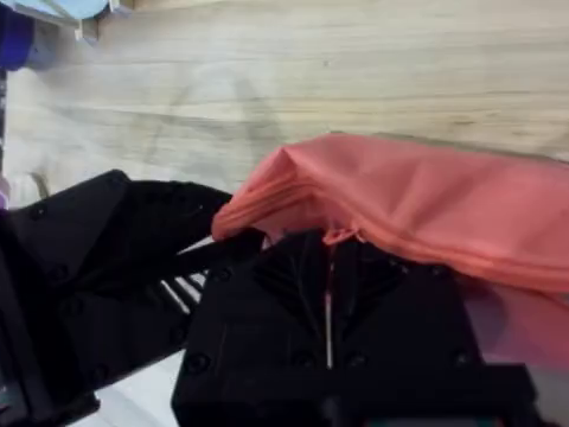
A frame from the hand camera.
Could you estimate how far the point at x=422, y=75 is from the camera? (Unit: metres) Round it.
It's roughly 0.24 metres from the lens.

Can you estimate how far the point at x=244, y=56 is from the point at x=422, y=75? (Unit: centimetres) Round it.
Roughly 15 centimetres.

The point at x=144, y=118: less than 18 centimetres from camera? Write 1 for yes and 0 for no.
0

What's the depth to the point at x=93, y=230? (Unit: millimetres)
Roughly 202 millimetres from the viewpoint.

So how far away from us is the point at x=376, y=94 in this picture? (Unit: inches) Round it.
10 inches or so.

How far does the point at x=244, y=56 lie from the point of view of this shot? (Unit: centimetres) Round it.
Maybe 33 centimetres.

